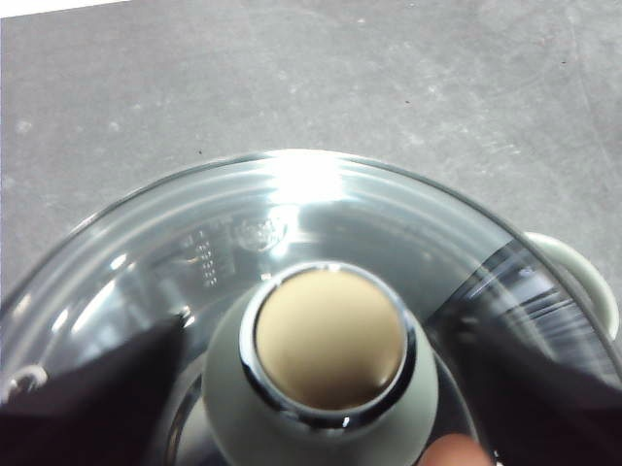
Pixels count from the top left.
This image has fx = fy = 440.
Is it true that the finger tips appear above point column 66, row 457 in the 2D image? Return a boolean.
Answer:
True.
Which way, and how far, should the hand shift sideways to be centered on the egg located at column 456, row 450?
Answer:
2.4 inches right, more or less.
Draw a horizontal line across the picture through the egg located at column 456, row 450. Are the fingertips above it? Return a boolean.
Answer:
True.
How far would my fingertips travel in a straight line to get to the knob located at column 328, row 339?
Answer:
Close to 0.6 inches.
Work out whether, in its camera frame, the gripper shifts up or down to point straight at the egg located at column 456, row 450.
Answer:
The gripper should go down.
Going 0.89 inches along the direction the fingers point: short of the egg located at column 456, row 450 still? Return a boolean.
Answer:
True
